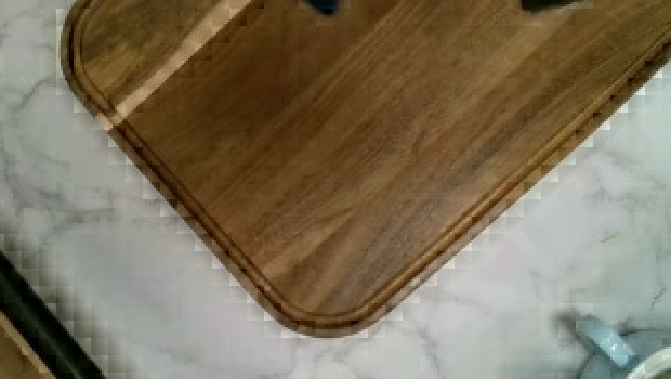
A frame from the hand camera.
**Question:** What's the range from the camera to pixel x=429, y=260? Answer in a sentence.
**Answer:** The picture puts pixel x=429, y=260 at a depth of 45.5 cm.

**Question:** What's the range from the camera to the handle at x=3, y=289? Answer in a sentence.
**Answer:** The picture puts the handle at x=3, y=289 at a depth of 38.5 cm.

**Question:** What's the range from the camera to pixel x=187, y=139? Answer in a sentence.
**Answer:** The picture puts pixel x=187, y=139 at a depth of 46.2 cm.

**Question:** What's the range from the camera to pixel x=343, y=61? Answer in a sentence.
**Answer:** The picture puts pixel x=343, y=61 at a depth of 45.9 cm.

